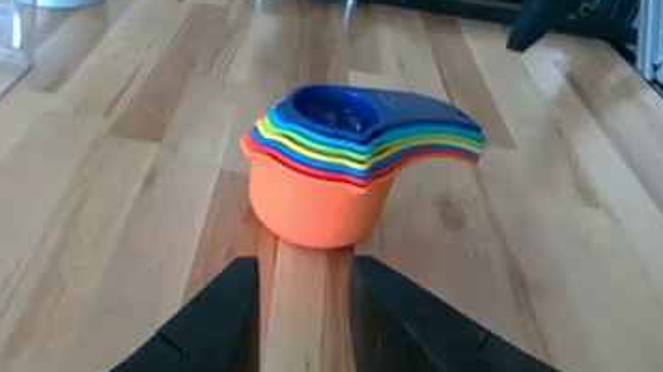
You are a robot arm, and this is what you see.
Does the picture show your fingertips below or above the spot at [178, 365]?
Above
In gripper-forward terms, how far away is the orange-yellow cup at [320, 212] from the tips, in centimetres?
20 cm
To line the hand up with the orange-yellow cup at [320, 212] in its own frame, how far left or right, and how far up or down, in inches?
Right by 1 in, then down by 3 in
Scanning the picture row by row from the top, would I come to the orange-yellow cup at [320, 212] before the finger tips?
Yes
